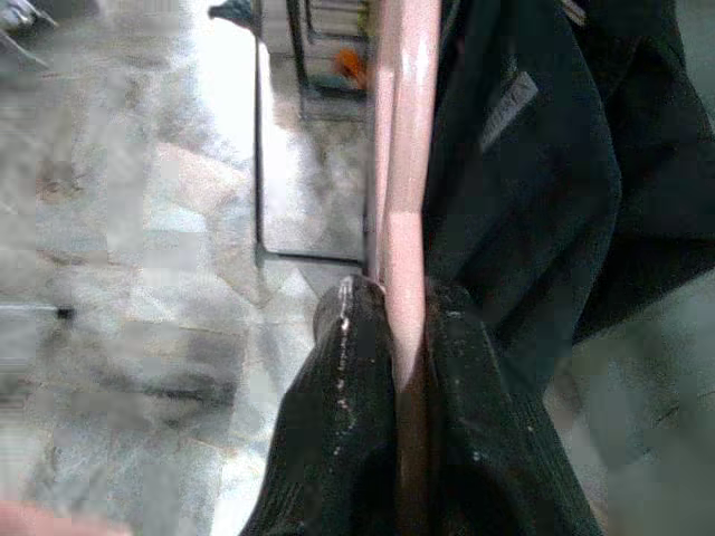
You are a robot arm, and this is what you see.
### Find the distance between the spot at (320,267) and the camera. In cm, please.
~109 cm

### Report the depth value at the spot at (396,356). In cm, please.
~7 cm

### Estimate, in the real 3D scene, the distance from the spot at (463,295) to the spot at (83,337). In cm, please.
~104 cm

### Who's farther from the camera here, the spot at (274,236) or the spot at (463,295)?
the spot at (274,236)

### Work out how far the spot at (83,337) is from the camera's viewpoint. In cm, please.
~93 cm

